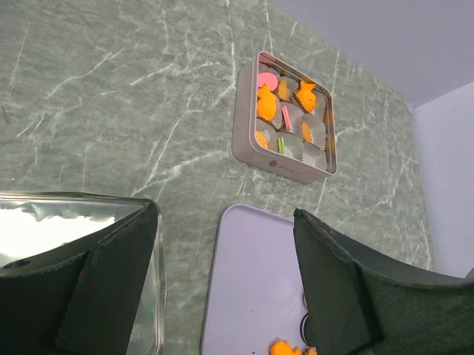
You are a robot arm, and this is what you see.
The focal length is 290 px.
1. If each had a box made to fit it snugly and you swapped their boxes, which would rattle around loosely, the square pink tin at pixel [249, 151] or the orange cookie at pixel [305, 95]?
the orange cookie
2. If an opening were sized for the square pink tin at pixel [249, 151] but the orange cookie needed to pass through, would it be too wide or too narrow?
too wide
